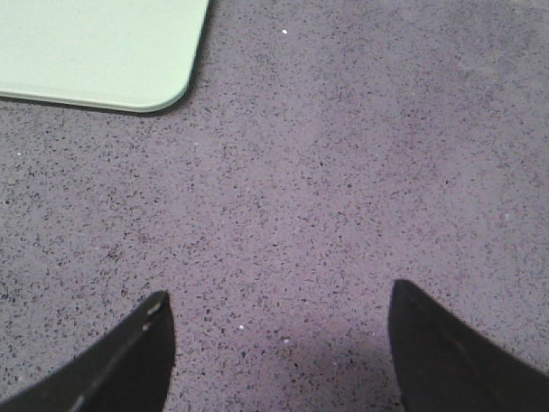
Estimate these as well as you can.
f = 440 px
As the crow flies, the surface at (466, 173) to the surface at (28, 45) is 361mm.
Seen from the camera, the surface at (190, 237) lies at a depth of 294mm.
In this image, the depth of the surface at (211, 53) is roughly 377mm.
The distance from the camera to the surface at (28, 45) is 363mm.
